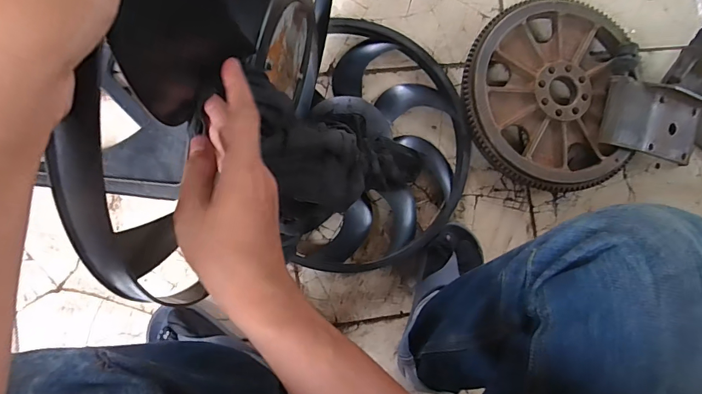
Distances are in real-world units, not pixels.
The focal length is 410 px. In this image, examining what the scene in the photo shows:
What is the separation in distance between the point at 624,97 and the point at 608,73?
0.05 meters

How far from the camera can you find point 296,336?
9.95 inches

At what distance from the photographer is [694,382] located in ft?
0.74

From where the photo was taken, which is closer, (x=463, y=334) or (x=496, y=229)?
(x=463, y=334)

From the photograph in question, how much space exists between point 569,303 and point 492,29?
1.729 feet

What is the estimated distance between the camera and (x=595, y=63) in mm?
693

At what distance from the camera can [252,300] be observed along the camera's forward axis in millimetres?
250

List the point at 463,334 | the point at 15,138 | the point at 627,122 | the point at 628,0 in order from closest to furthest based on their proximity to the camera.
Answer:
1. the point at 15,138
2. the point at 463,334
3. the point at 627,122
4. the point at 628,0

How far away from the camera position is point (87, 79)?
18.8cm

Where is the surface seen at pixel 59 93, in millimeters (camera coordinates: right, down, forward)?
(-113, -40, 166)

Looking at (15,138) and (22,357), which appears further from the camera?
(22,357)

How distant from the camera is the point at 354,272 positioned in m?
0.65

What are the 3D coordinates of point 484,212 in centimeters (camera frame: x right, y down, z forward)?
(22.6, 2.7, 68.7)

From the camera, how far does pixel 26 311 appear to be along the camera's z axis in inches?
24.20

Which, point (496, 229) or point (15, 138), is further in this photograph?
point (496, 229)

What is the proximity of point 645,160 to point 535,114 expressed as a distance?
23.7cm

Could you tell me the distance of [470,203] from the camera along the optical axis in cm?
68.7

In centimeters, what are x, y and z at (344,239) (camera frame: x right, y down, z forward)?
(-0.8, 6.8, 65.9)

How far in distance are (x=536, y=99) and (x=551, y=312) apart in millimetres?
471

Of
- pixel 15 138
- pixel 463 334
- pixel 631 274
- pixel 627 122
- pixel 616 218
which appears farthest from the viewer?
pixel 627 122

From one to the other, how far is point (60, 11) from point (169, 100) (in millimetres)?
141

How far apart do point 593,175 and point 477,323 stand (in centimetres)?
39.9

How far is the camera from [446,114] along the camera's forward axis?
2.260ft
